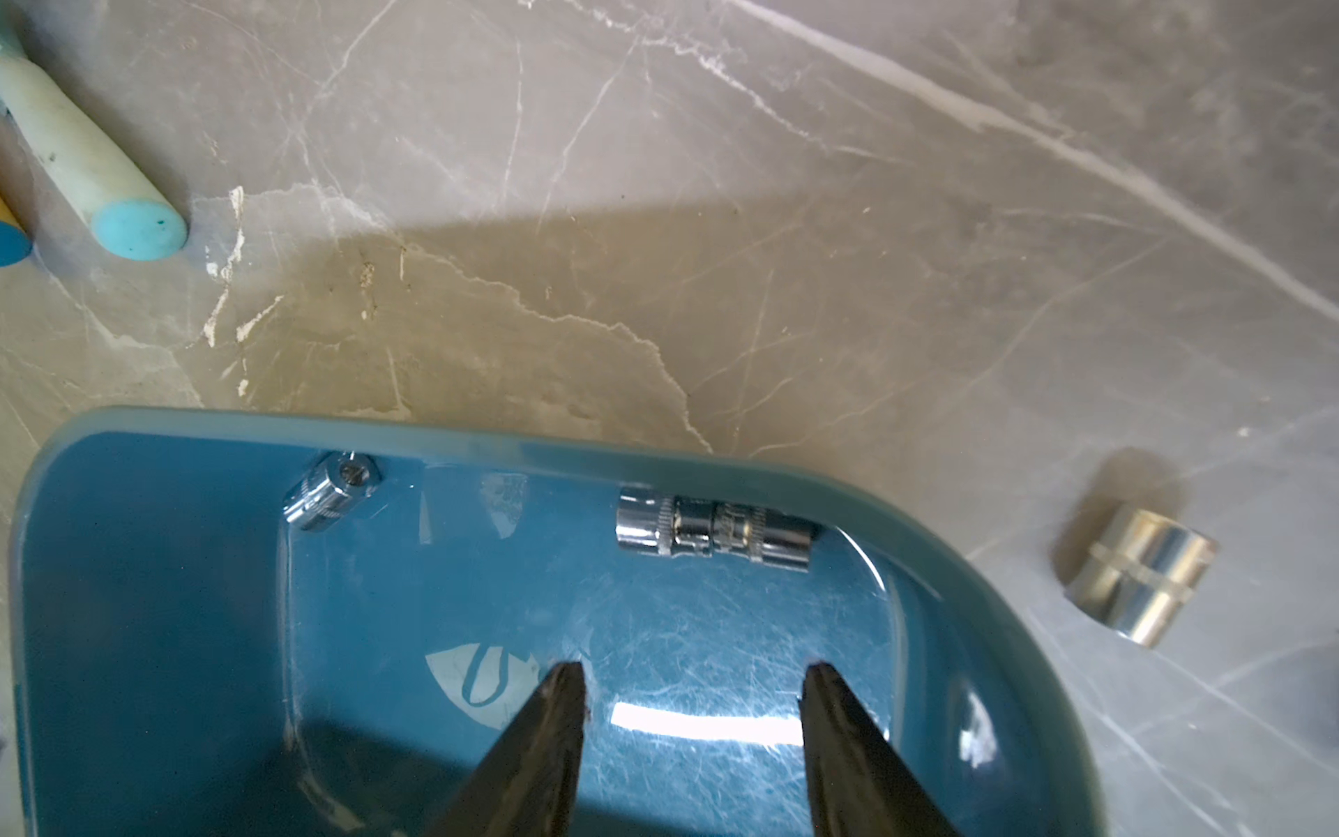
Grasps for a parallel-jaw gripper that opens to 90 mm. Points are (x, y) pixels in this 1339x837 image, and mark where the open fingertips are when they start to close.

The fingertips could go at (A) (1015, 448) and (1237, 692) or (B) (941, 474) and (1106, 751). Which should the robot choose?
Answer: A

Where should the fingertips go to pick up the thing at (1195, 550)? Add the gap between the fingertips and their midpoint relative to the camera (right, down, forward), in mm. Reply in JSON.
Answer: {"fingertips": [[1039, 521], [1211, 612]], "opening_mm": 39, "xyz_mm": [105, 32, 111]}

